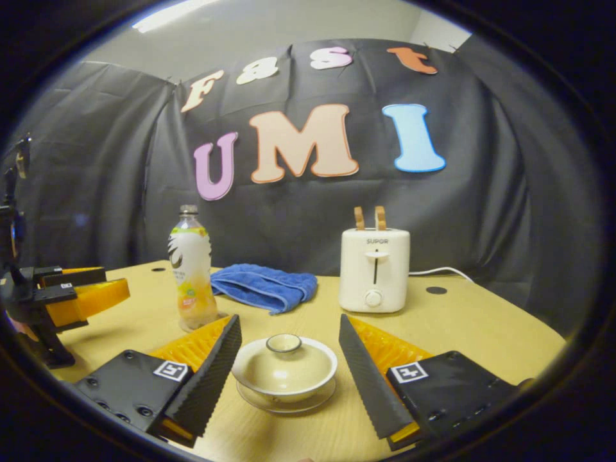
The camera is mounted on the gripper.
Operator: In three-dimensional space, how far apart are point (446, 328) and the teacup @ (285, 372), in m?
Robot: Roughly 0.298 m.
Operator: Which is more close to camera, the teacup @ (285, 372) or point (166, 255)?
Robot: The teacup @ (285, 372).
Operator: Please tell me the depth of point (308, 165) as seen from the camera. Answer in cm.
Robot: Roughly 69.7 cm.
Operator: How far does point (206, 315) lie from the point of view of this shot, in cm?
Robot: Roughly 27.3 cm.
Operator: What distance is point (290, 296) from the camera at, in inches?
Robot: Roughly 16.3 in.
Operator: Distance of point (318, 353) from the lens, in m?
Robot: Roughly 0.150 m.
